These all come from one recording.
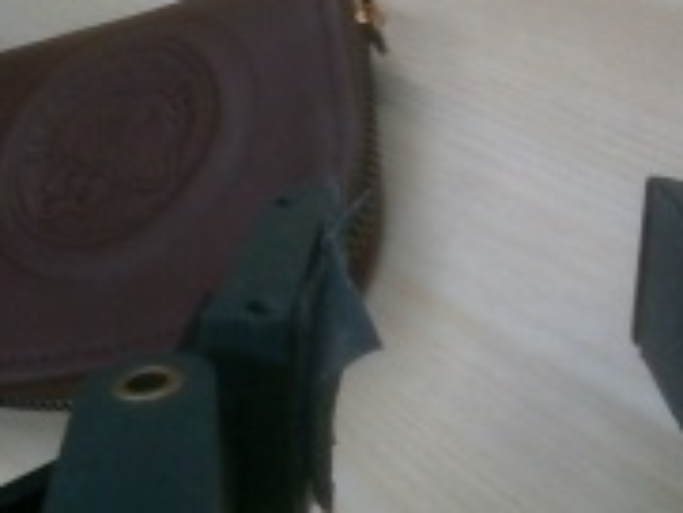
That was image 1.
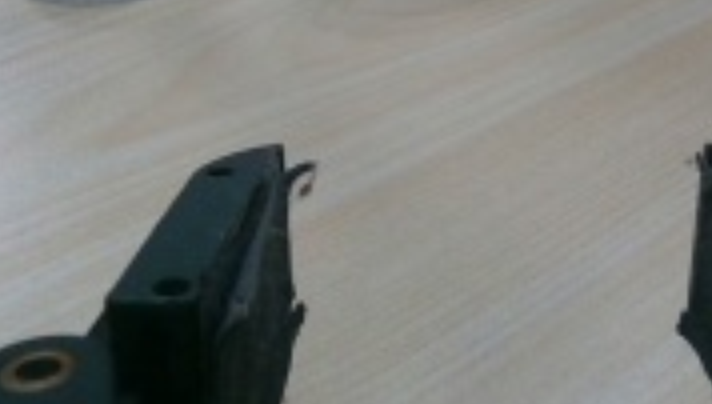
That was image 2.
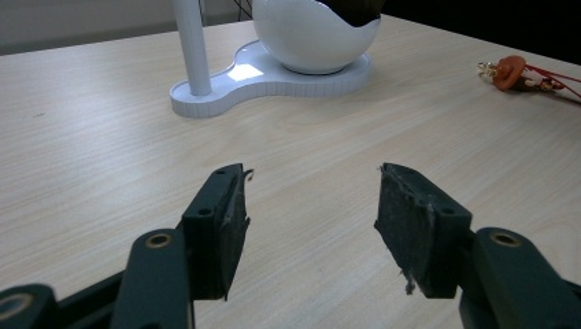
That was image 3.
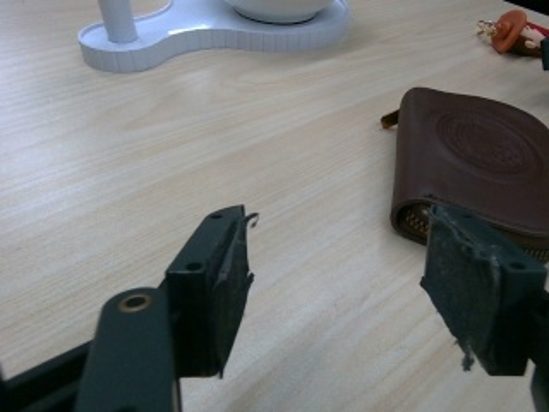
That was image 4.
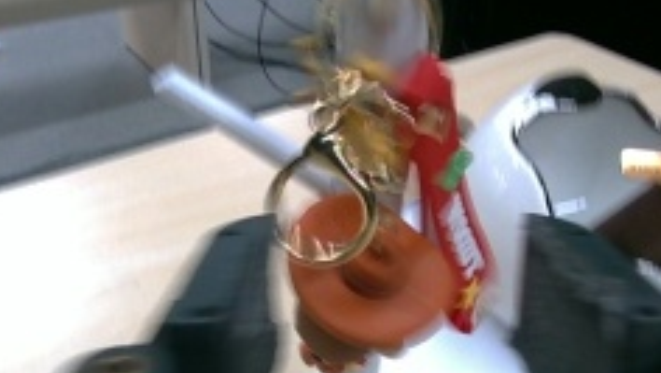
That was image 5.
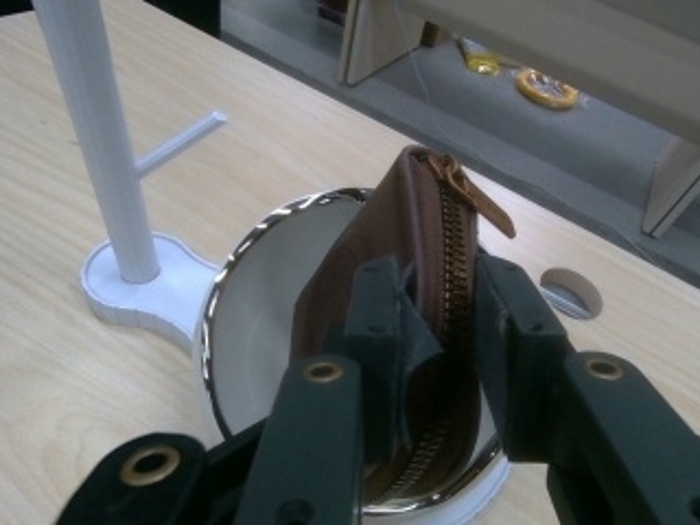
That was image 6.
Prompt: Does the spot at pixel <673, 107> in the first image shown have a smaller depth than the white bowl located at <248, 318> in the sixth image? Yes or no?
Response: yes

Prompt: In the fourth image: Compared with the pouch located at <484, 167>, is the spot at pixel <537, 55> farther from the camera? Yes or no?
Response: yes

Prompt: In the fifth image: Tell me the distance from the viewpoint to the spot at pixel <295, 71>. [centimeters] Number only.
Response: 202.6

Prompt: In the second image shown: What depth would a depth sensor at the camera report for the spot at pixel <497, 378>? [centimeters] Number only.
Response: 16.4

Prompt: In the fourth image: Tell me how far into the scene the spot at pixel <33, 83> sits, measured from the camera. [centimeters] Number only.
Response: 25.0

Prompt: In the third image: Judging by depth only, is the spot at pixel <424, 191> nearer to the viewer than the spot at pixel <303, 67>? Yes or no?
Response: yes

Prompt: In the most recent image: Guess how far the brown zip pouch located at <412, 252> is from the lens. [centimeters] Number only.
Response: 10.9

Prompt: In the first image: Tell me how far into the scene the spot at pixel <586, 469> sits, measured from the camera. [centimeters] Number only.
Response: 13.2

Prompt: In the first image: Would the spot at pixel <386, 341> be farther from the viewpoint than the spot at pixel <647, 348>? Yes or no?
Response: yes

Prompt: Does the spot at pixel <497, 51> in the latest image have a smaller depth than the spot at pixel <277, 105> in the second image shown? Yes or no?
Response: no

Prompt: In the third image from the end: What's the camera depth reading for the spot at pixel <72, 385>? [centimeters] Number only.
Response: 6.4

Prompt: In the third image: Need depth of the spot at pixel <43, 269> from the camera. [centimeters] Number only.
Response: 14.8

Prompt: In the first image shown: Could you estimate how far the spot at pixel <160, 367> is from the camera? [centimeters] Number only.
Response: 7.1

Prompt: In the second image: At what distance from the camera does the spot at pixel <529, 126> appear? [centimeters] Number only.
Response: 21.9

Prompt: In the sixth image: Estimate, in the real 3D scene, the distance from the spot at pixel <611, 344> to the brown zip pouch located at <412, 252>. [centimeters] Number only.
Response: 26.8

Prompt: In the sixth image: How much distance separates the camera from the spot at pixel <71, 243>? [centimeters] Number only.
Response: 30.1

